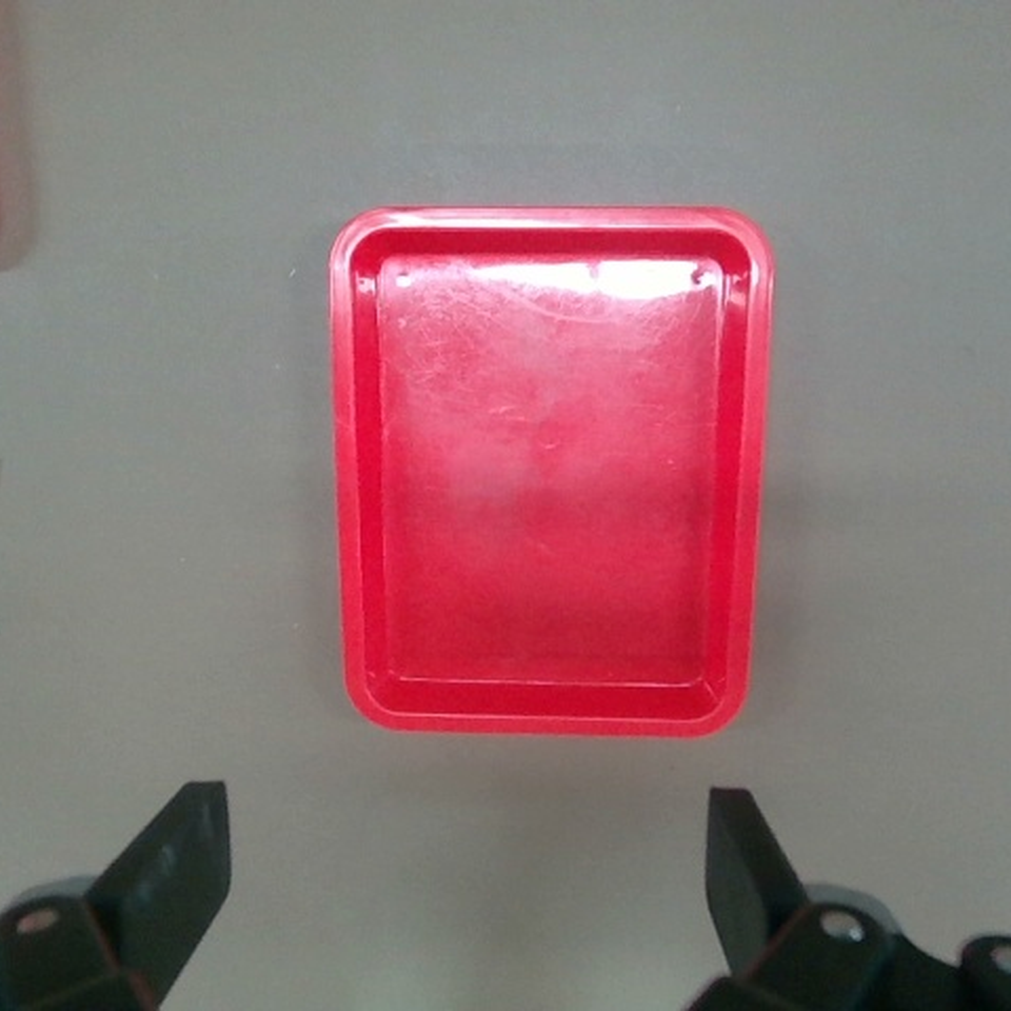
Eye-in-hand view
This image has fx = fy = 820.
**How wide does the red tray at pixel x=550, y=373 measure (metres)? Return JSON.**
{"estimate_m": 0.262}

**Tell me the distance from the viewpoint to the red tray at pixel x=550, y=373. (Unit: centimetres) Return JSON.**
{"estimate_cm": 52.3}

